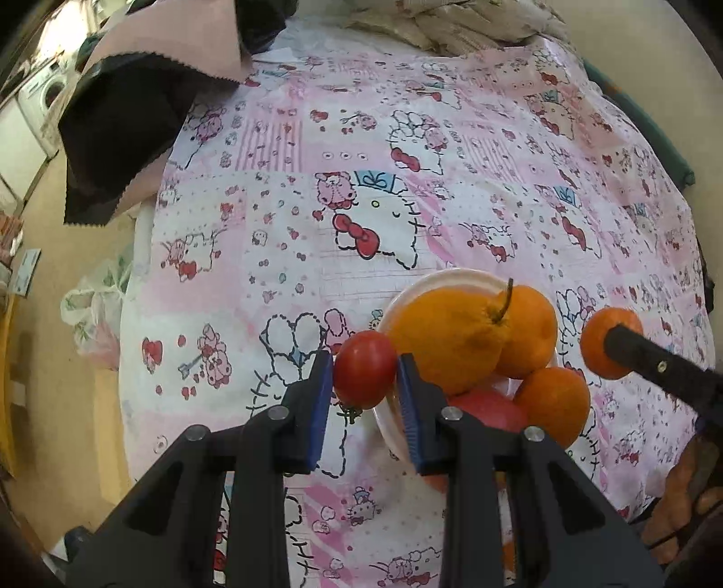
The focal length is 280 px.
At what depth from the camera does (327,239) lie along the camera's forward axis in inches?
10.49

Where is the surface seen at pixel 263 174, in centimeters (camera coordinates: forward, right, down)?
(28.6, -11.5, -13.2)

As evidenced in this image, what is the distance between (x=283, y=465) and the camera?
0.211ft

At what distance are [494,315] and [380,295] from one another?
116 mm

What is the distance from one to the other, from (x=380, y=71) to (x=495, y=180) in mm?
380

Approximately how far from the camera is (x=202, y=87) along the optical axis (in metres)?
0.287

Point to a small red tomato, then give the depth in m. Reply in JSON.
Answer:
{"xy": [365, 369], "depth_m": 0.112}

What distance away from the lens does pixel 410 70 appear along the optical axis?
500mm

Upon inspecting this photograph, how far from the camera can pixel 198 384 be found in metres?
0.194

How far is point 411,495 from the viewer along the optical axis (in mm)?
183

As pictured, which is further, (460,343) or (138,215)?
(138,215)

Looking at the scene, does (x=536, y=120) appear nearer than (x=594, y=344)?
No

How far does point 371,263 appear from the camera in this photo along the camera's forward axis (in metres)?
0.265

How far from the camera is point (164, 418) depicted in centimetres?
17.4

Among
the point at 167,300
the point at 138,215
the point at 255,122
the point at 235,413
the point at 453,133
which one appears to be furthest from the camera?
the point at 453,133

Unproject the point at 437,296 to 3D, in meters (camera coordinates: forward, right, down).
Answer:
(0.187, 0.051, 0.005)

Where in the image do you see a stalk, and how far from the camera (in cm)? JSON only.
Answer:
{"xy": [508, 297], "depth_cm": 15.0}

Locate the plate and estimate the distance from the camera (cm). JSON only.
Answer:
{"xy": [431, 277], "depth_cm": 24.9}

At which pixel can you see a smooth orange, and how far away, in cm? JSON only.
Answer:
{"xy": [531, 329], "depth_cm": 19.1}

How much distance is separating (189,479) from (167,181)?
323 mm

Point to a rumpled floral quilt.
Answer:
(433, 22)

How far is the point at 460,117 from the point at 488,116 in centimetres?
7.6
